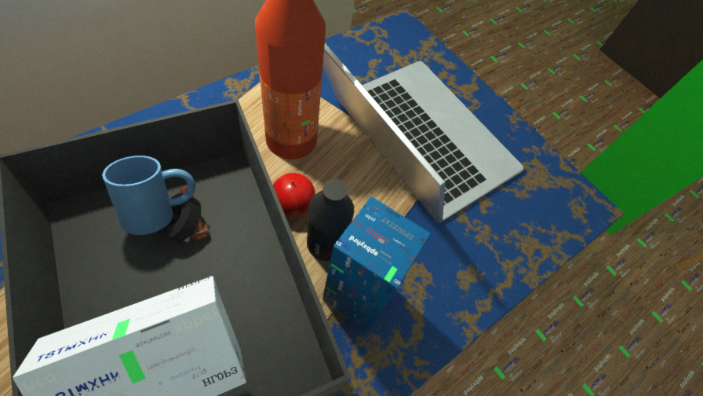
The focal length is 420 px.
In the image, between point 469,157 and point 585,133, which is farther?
point 585,133

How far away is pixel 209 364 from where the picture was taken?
403 millimetres

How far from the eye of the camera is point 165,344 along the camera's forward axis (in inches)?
15.14

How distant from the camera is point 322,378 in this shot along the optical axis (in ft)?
1.778

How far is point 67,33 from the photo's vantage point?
2.420 ft

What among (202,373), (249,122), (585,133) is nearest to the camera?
(202,373)

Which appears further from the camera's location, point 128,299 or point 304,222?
point 304,222

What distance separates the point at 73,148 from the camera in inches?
21.49

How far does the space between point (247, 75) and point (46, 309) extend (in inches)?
19.37

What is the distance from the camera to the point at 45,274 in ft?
1.739

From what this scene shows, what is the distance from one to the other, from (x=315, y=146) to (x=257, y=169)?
0.500 feet

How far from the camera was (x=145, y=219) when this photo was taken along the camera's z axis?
0.540 m

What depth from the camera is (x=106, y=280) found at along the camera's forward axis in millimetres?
569

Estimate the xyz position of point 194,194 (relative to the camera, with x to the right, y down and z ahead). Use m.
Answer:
(-0.241, -0.005, 0.648)

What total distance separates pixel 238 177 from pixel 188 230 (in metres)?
0.131

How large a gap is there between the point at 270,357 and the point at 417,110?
49.2 centimetres

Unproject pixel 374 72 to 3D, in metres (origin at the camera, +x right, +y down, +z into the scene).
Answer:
(0.046, -0.248, 0.832)
